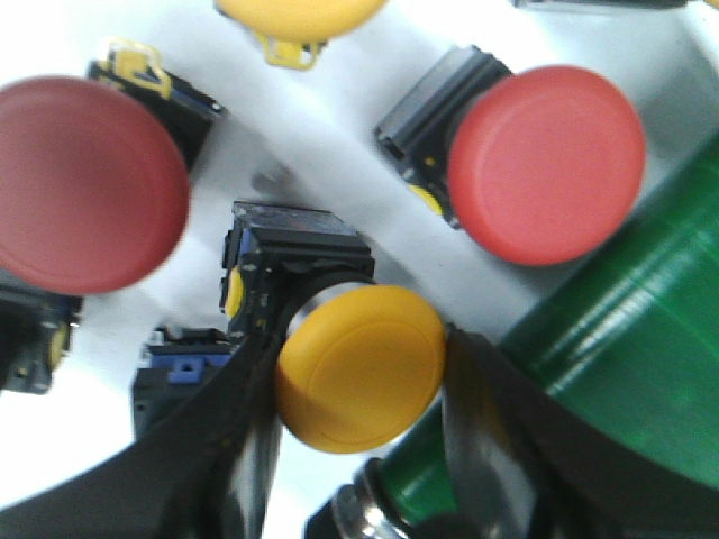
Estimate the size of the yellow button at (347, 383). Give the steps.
Real span ≈ 3.9 cm
Edge pixels: (298, 438), (423, 300)
Apparent span = √((423 - 298)² + (438 - 300)²) = 186 px
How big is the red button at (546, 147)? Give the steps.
Real span ≈ 3.8 cm
Edge pixels: (546, 67), (546, 264)
Apparent span = 264 - 67 = 197 px
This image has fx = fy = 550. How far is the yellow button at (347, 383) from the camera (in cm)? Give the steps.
Distance = focal length · real span / apparent span = 550 · 3.9 / 186 = 11.5 cm
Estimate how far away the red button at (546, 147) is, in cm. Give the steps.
Distance = focal length · real span / apparent span = 550 · 3.8 / 197 = 10.6 cm
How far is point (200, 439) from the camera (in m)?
0.077
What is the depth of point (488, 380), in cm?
9.8
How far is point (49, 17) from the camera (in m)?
0.151
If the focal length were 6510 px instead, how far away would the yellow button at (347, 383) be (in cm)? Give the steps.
Distance = focal length · real span / apparent span = 6510 · 3.9 / 186 = 136.5 cm
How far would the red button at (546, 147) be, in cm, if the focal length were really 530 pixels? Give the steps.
Distance = focal length · real span / apparent span = 530 · 3.8 / 197 = 10.2 cm
